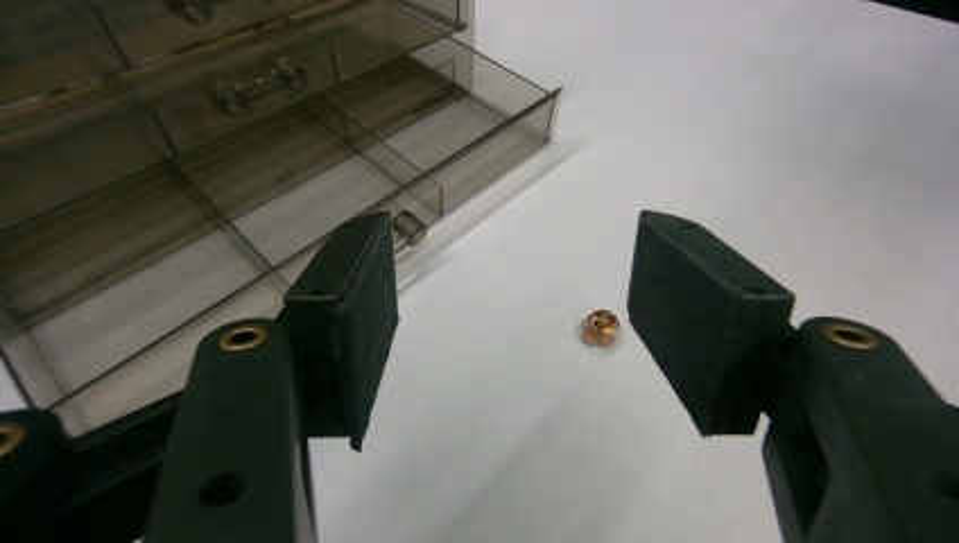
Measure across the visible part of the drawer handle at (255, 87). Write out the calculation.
Real size ~ 3.6 cm
Edge pixels: (213, 104), (303, 69)
Size in pixels = sqrt((303 - 213)**2 + (104 - 69)**2) = 97 px
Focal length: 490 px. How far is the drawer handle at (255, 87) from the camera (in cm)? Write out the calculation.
Distance = focal length * real size / size in pixels = 490 * 3.6 / 97 = 18.2 cm
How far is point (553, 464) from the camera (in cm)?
14.9
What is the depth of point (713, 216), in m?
0.22
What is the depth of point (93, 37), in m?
0.14
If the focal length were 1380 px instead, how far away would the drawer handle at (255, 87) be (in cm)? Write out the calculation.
Distance = focal length * real size / size in pixels = 1380 * 3.6 / 97 = 51.2 cm
